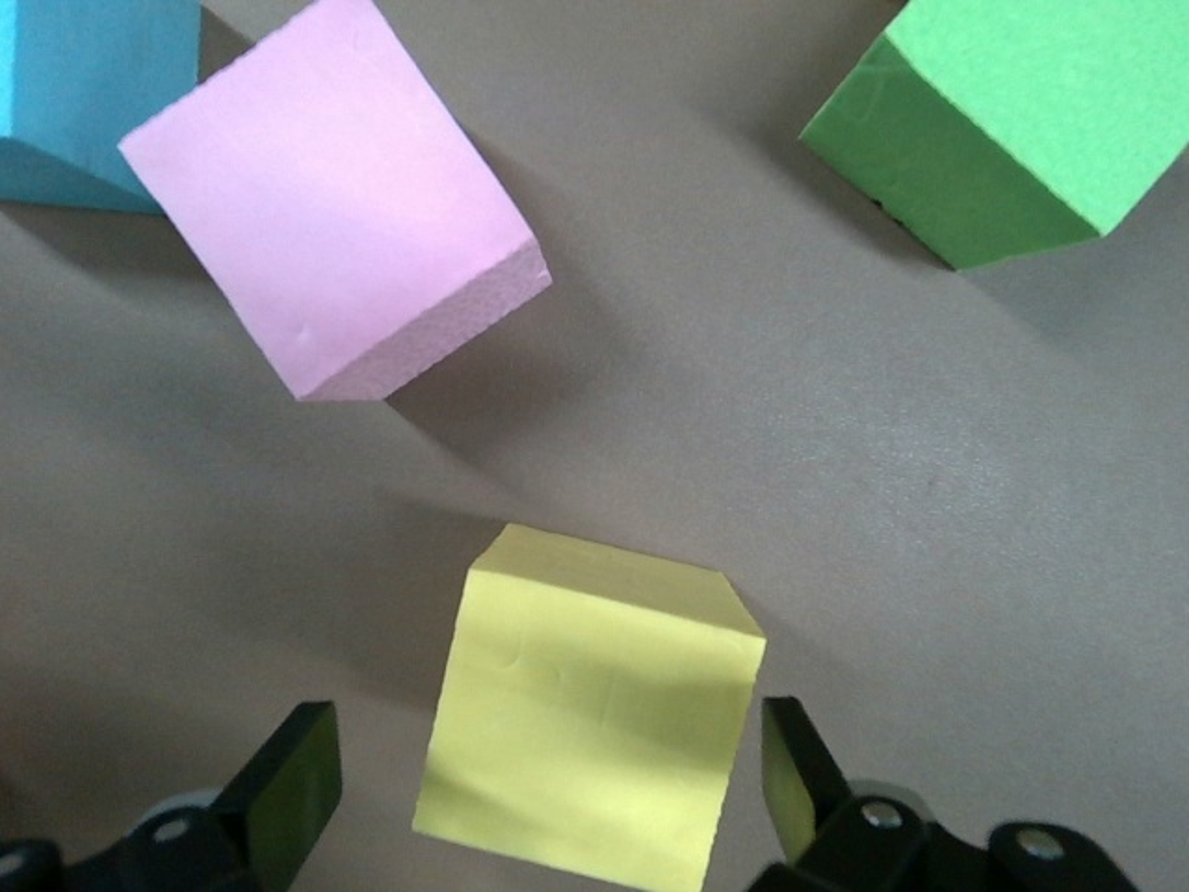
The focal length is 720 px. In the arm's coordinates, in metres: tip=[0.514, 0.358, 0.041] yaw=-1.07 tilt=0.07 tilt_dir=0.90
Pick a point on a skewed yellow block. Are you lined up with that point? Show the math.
Skewed yellow block: pixel (586, 707)
Where the gripper would land: (551, 710)
Gap right in the image ≈ 0.009 m
Gap up in the image ≈ 0.006 m
Image right, in the arm's axes = (cos(yaw), sin(yaw)) = (cos(-1.07), sin(-1.07)) = (0.480, -0.877)
Image up, in the arm's axes = (-sin(yaw), cos(yaw)) = (0.877, 0.480)
Move = gap right × image right + gap up × image up = 0.009 × (0.480, -0.877) + 0.006 × (0.877, 0.480) = (0.010, -0.005) m
Goal = tip + move = (0.514, 0.358) + (0.010, -0.005) = (0.524, 0.353) m
Length of the move = √(0.010² + (-0.005)²) = 0.011 m
Lined up (within 0.02 m)? 0.011 < 0.02, so yes
